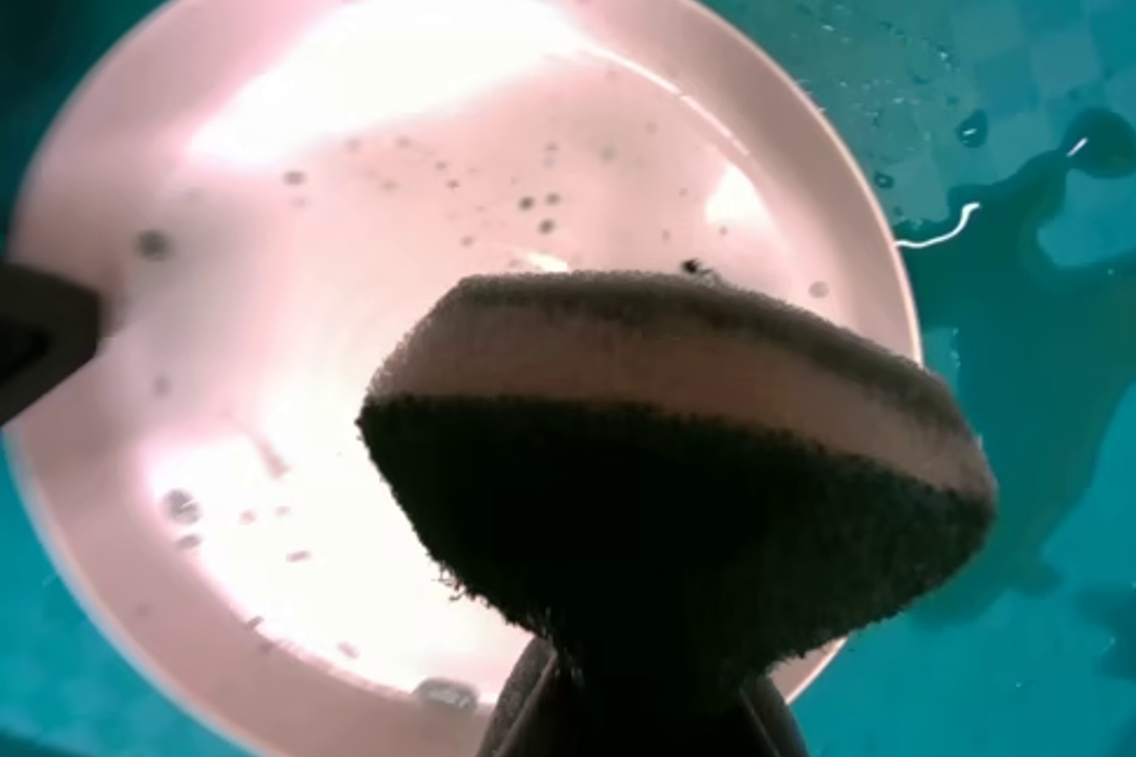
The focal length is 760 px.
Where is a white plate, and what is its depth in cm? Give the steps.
Location: (368, 130)
Edge pixels: (91, 608), (712, 14)
Size in the image = √((712 - 91)² + (608 - 14)²) = 859 px
Physical size ≈ 19.1 cm
Distance from the camera = focal length × physical size / size in the image = 760 × 19.1 / 859 = 16.9 cm
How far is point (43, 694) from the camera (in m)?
0.20
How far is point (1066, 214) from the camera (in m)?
0.16
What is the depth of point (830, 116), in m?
0.16
